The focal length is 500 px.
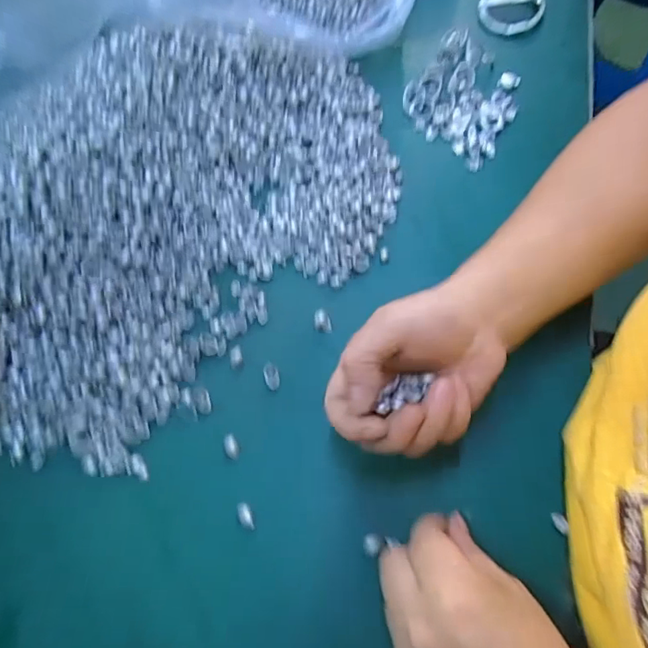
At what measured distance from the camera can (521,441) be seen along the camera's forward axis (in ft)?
1.068

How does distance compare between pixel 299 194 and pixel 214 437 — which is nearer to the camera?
pixel 214 437

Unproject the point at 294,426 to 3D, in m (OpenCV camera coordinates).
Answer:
(-0.019, 0.069, 0.336)

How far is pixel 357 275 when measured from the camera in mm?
379

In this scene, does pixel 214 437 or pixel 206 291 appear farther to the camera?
pixel 206 291

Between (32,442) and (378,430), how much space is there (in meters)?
0.239

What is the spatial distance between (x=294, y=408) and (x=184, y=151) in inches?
8.90

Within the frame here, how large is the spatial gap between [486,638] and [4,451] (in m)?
0.314

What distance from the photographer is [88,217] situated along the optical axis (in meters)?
0.371

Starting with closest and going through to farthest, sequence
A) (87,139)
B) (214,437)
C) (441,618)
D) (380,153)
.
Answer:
1. (441,618)
2. (214,437)
3. (87,139)
4. (380,153)

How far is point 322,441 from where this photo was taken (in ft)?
1.096

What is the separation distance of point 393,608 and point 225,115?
37.9 centimetres

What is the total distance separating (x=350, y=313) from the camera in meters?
0.367

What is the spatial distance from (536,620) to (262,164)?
1.218ft

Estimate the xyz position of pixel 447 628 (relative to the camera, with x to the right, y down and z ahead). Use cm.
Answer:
(5.4, 13.2, 21.9)

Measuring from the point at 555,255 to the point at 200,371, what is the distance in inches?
9.44

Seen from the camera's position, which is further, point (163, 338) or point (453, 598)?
point (163, 338)

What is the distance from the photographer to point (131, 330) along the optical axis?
0.358 metres

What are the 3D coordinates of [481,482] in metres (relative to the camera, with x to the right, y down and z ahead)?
(0.099, 0.100, 0.317)

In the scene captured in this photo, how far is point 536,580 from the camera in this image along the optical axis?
28.6 cm

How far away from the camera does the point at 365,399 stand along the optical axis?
0.261 m

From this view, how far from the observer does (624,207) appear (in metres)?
0.288

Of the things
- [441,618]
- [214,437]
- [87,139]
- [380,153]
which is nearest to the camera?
[441,618]
